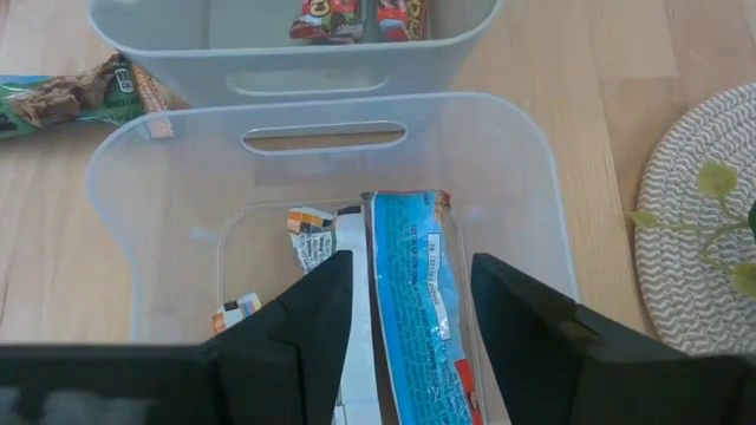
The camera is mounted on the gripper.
[request] In which lateral direction, left or right, does the round woven plate near (702, 313) sit relative to the gripper?
[reply] Right
[request] vertical gripper-frame offset to the round woven plate near (702, 313)?
[reply] 48 millimetres down
[request] What's the approach distance from the fingertips to the round woven plate near (702, 313)?
[reply] 50 millimetres
